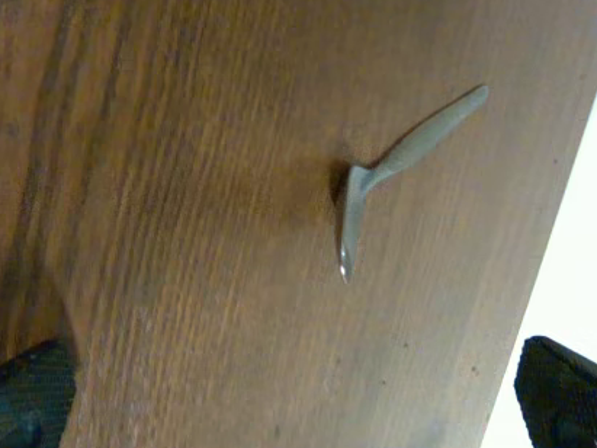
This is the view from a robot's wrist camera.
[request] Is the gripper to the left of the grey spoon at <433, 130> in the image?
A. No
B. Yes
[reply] B
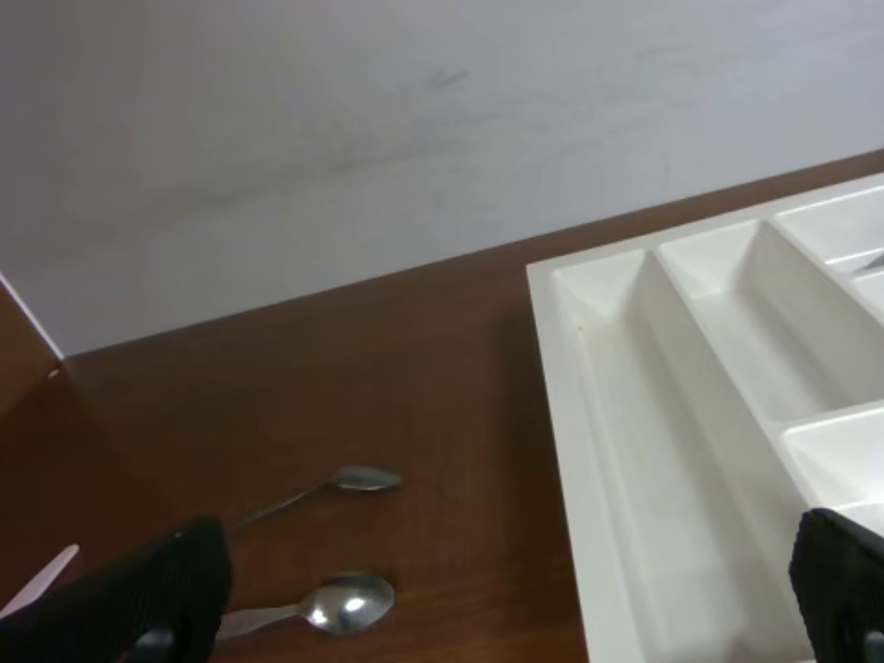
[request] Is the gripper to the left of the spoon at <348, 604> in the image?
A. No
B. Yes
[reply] A
